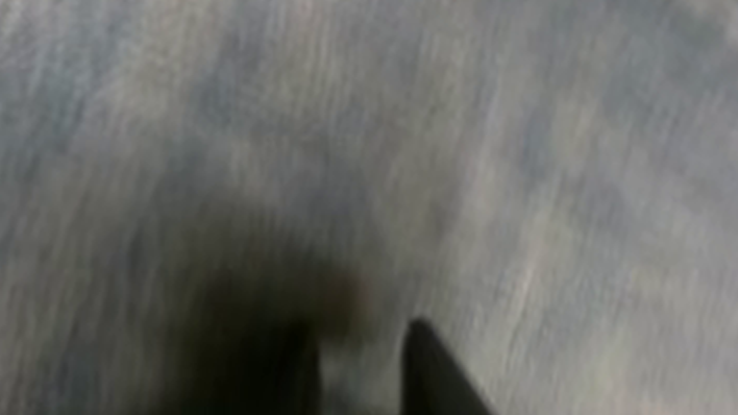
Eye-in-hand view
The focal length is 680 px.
**Question:** By how much should the gripper move forward to bring its tips level with the jeans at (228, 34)? Use centimeters. Tell me briefly.
**Answer:** 2.4cm.

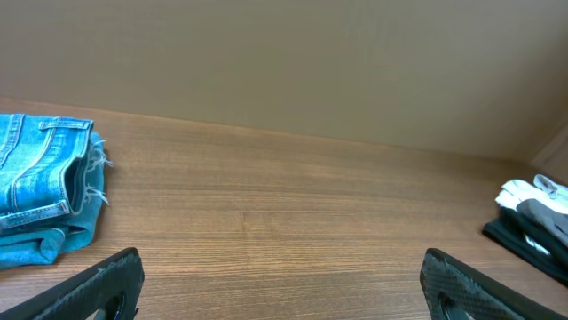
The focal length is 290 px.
**Question:** By how much should the gripper move forward to bring its tips level with the jeans at (54, 160)? Use centimeters. Tell me briefly.
**Answer:** 19.3cm.

